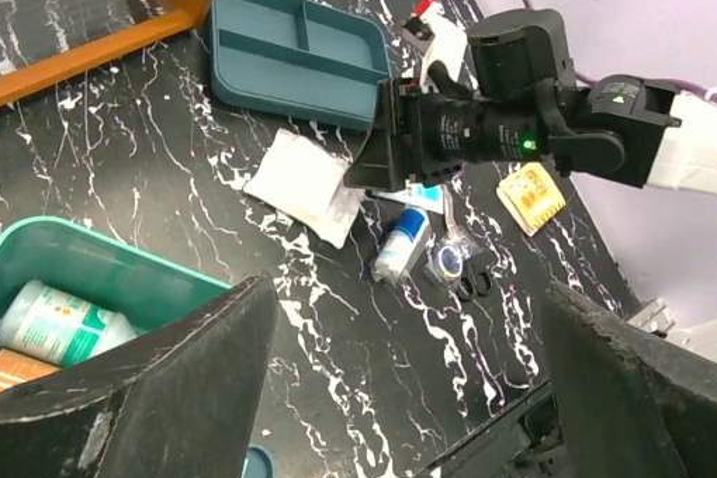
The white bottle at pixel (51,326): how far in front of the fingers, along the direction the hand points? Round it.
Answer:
9 cm
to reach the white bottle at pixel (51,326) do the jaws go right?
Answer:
no
